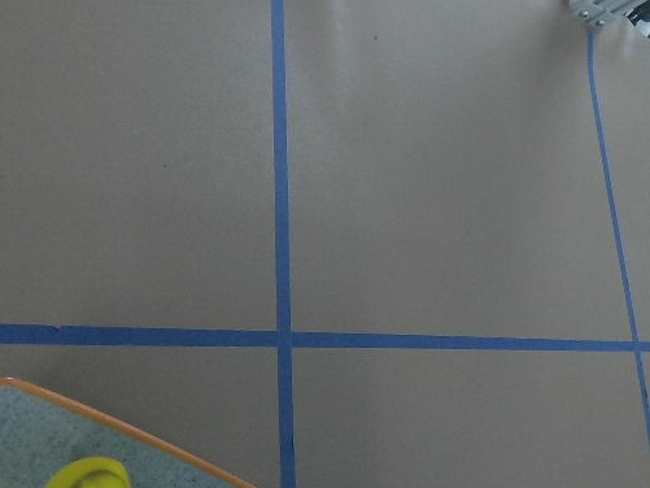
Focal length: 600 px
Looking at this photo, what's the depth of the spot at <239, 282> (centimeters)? It's roughly 37.9cm from the lens.
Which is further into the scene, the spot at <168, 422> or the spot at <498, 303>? The spot at <498, 303> is the farther one.
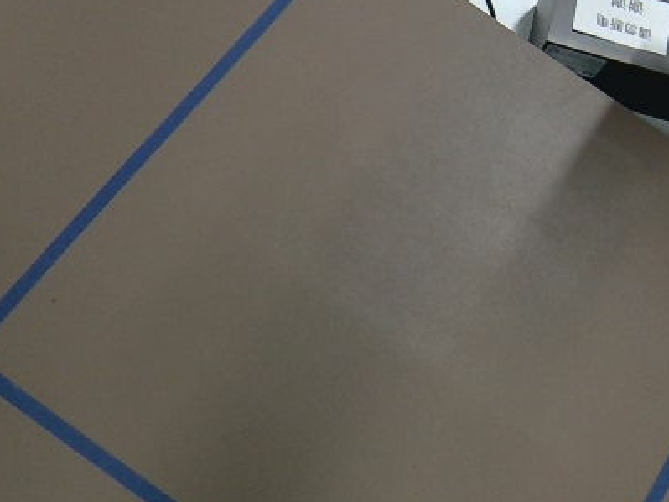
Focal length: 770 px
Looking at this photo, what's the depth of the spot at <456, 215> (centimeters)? It's roughly 52.0cm from the lens.
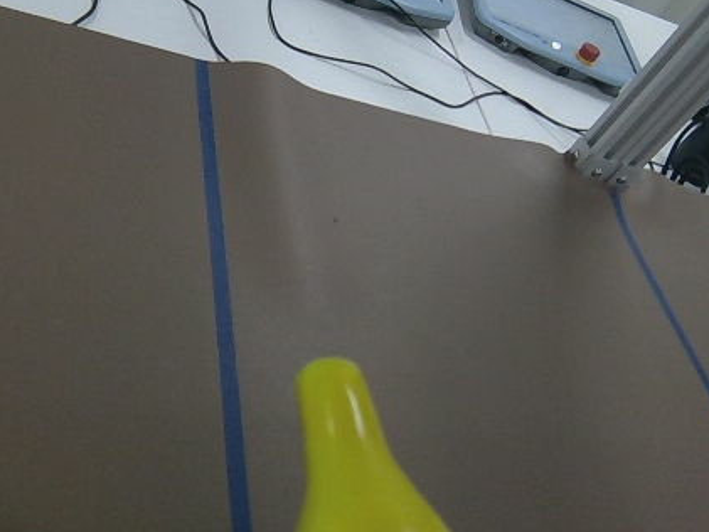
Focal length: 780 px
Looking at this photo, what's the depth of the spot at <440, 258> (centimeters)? It's roughly 57.2cm from the lens.
